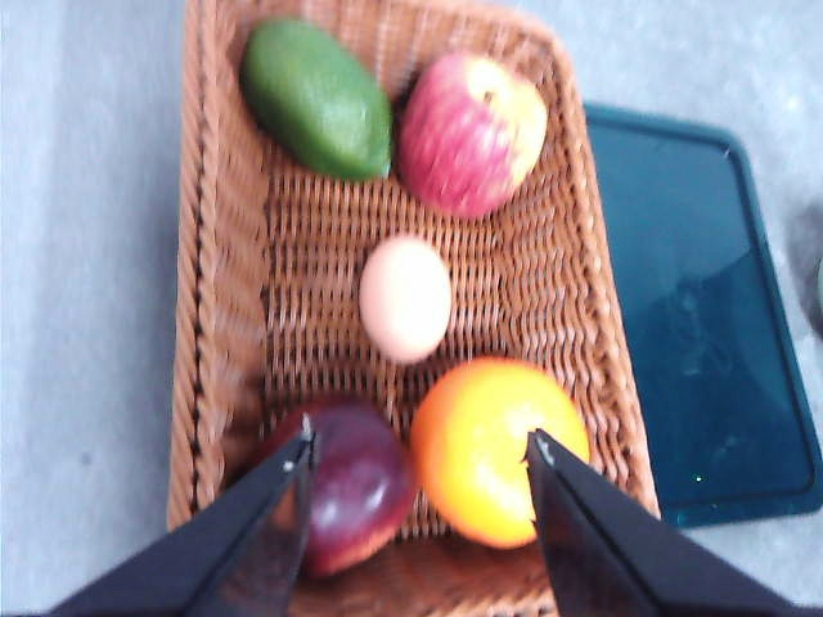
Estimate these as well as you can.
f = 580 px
What's the grasp width for the red apple at (472,129)? Use a full sentence.
The span of the red apple at (472,129) from edge to edge is 2.6 inches.

Let's figure out how wide the green fruit at (306,89) is. Tell me briefly.
Width-wise, the green fruit at (306,89) comes in at 2.1 inches.

How long is the tan egg? Use a full sentence.
Measured along its longest side, the tan egg is about 2.4 inches.

Find the distance between the red apple at (472,129) and the basket at (278,237). Use a full sentence.
The actual distance between the red apple at (472,129) and the basket at (278,237) is close to 4.3 inches.

What's the distance to the green fruit at (306,89) from the camera position? Use a full sentence.
The camera is separated from the green fruit at (306,89) by 10.3 inches.

Estimate the tan egg's real width, not how big it looks in the image. Use a full sentence.
Side to side, the width of the tan egg is about 1.7 inches.

